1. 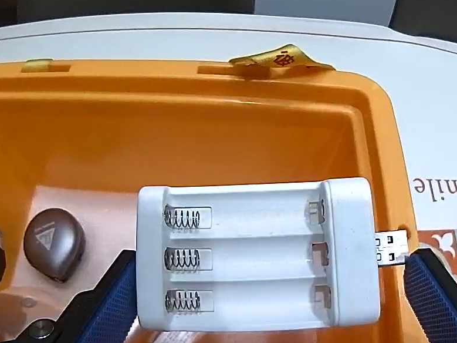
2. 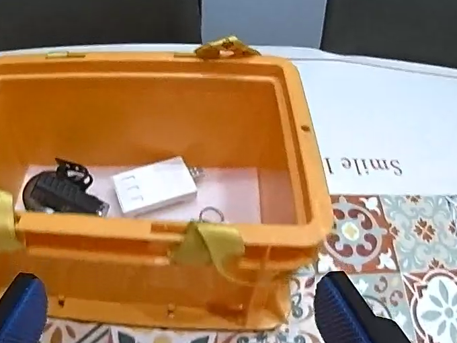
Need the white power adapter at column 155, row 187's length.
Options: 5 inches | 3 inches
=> 3 inches
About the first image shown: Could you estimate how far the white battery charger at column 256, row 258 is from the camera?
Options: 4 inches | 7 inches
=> 4 inches
